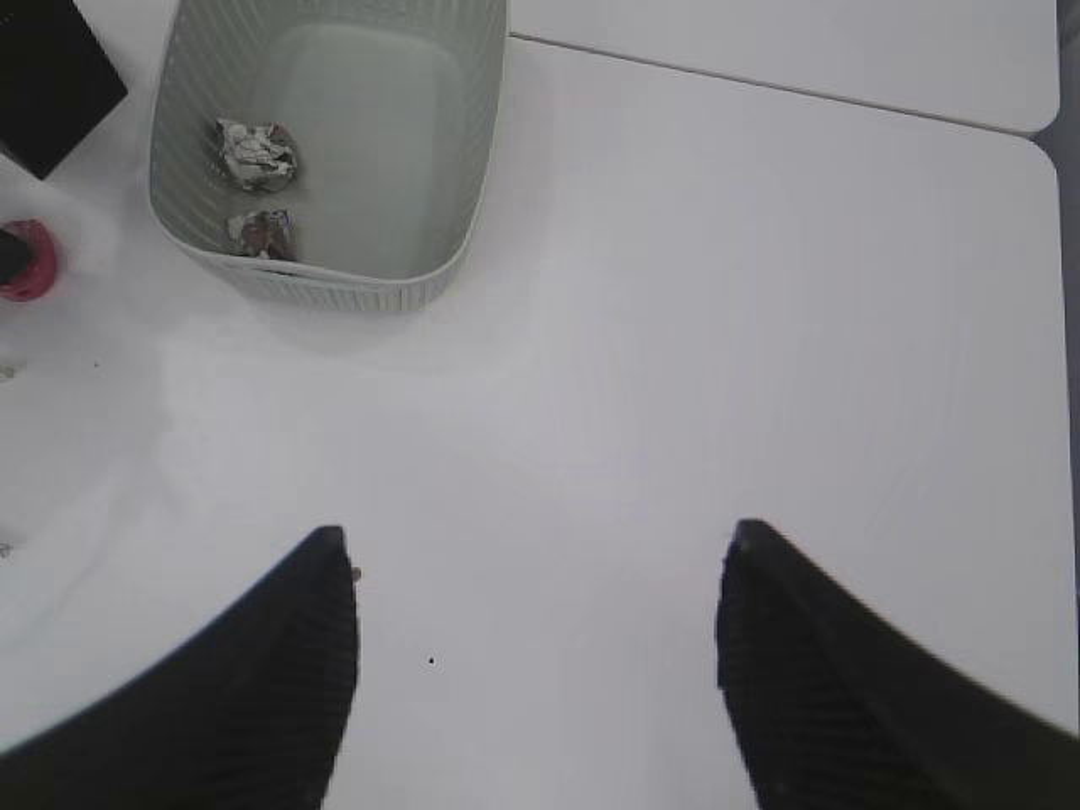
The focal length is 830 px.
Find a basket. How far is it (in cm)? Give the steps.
Pixel: (323, 270)
Endpoints: (149, 156), (488, 156)
Size in pixels = 488 - 149 = 339 px
Real size ≈ 16.3 cm
Depth = focal length · real size / size in pixels = 830 · 16.3 / 339 = 39.9 cm
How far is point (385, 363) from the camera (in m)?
0.46
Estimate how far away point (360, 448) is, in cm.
44.7
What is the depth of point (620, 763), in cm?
42.6
